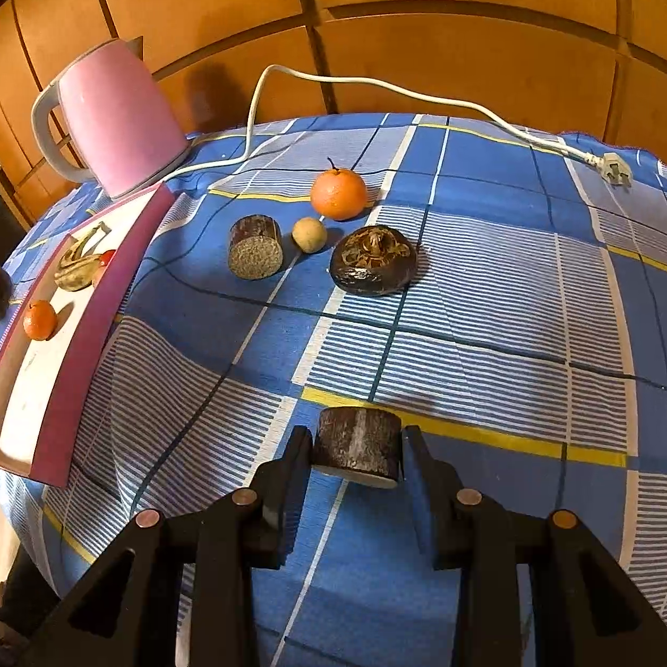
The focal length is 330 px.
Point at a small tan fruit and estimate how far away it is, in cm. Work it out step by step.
Position in the image: (310, 234)
Opposite edges: (296, 244), (323, 225)
Size in the image = sqrt((323 - 296)^2 + (244 - 225)^2) = 33 px
Physical size: about 2.1 cm
Depth = focal length * physical size / size in the image = 330 * 2.1 / 33 = 21.0 cm
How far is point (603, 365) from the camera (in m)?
0.135
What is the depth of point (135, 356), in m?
0.157
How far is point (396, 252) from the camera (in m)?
0.168
